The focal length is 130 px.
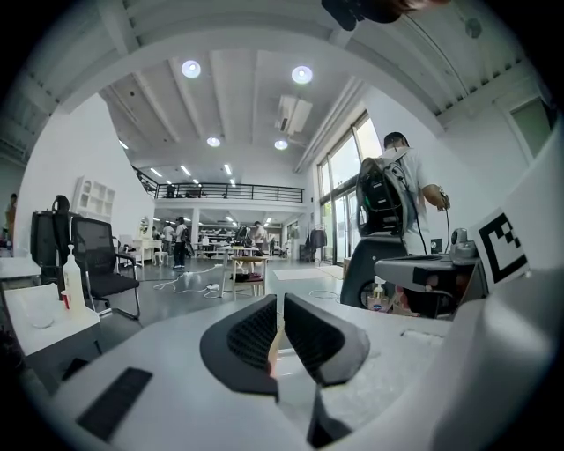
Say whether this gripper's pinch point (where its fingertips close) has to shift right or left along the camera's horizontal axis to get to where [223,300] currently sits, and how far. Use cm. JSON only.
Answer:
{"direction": "left", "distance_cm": 80.4}

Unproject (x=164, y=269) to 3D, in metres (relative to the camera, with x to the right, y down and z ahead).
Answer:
(-3.113, 1.154, 2.804)

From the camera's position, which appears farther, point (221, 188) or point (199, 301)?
point (221, 188)

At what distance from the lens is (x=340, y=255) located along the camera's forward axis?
411.0cm

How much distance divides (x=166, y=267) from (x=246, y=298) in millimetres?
3109

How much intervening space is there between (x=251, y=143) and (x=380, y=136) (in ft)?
18.542

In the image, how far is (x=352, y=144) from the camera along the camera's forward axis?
3.415 m

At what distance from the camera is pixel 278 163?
6.315 meters

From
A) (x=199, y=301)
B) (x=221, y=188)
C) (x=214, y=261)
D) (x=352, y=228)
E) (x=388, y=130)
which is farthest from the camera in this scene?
(x=221, y=188)

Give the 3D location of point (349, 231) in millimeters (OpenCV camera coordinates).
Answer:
(2025, 129, 3698)

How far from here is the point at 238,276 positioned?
143.7 centimetres

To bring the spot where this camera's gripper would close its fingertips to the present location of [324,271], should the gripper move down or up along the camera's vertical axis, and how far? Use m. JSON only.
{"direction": "down", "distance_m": 1.213}

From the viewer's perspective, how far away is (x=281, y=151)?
6.287 metres

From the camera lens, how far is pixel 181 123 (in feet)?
13.876

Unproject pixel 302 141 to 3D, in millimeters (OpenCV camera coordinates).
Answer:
(909, -3592, 4998)

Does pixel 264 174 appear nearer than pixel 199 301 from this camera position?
No

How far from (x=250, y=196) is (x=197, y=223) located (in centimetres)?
266.9

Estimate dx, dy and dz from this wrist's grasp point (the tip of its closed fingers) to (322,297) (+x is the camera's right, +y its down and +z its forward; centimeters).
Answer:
(64.1, 103.9, 176.7)

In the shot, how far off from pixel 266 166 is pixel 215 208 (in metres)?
3.179

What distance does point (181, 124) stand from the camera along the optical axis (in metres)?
4.289

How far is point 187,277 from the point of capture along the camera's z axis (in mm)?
2529

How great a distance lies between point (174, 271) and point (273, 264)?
3174 millimetres

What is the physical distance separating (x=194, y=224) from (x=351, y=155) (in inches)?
256.53

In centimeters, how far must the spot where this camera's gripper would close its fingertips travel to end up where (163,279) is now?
326.5

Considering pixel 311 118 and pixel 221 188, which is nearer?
pixel 311 118

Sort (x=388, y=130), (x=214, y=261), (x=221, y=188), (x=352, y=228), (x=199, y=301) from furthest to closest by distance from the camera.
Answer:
(x=221, y=188)
(x=214, y=261)
(x=352, y=228)
(x=388, y=130)
(x=199, y=301)

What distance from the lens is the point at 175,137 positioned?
15.647 ft
